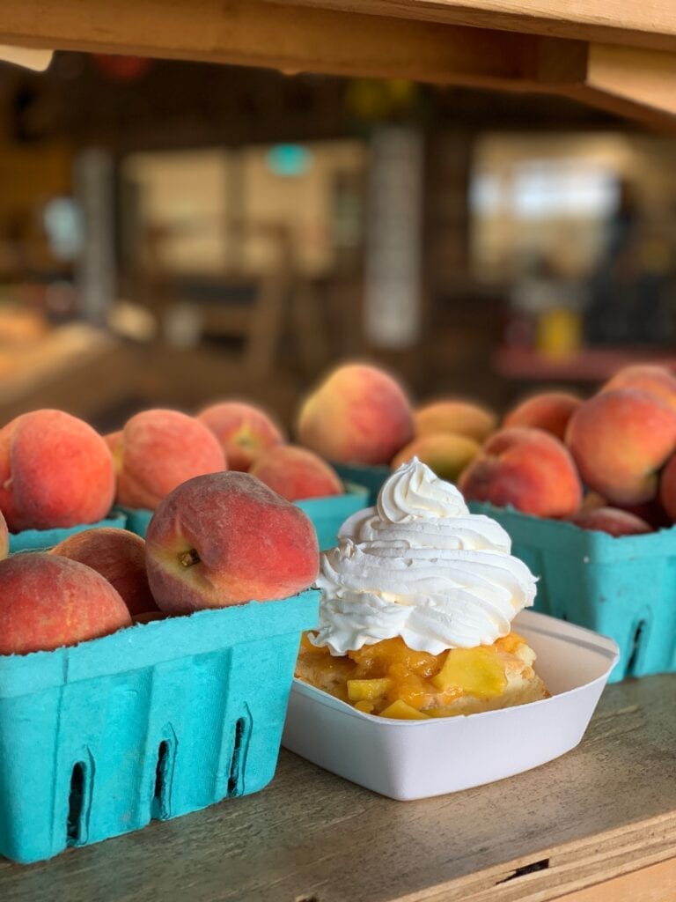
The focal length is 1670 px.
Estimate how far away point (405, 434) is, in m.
1.089
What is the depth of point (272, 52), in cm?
83.5
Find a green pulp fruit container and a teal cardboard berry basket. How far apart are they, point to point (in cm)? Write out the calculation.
Green pulp fruit container: at (60, 533), depth ≈ 85.8 cm
Teal cardboard berry basket: at (312, 507), depth ≈ 93.5 cm
Offset across the image ≈ 12.9 cm
Depth offset = 93.5 − 85.8 = 7.7 cm
Total distance = √(offset across the image² + depth offset²) = √(12.9² + 7.7²) = 15.0 cm
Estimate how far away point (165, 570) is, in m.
0.713
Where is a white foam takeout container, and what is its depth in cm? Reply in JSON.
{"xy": [460, 735], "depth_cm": 72.5}
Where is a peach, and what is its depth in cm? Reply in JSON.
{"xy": [227, 545], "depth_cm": 70.6}
